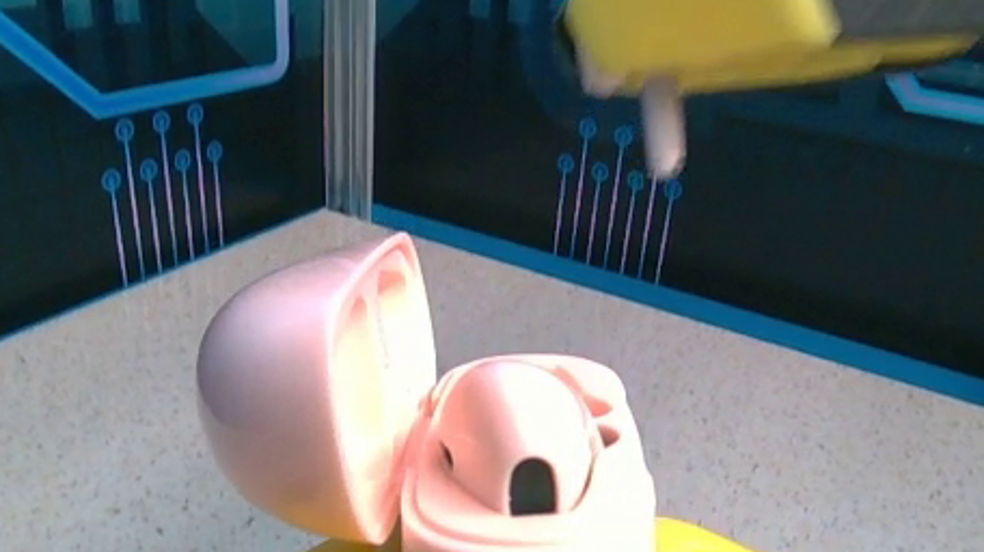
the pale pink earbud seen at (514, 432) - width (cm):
1.4
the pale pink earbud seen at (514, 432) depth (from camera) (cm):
6.1
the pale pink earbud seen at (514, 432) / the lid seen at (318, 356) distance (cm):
1.5
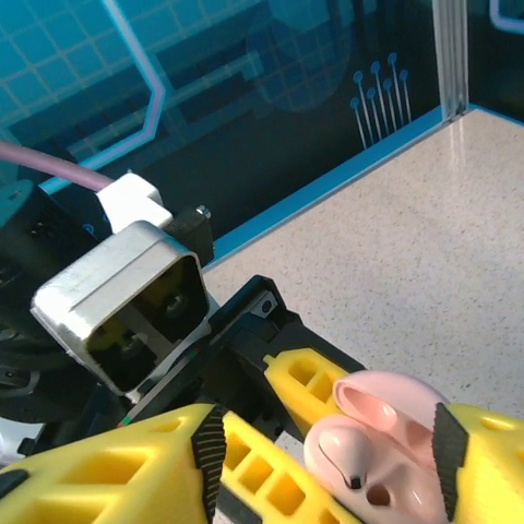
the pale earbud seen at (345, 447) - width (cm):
1.3
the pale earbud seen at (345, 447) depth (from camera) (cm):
12.9
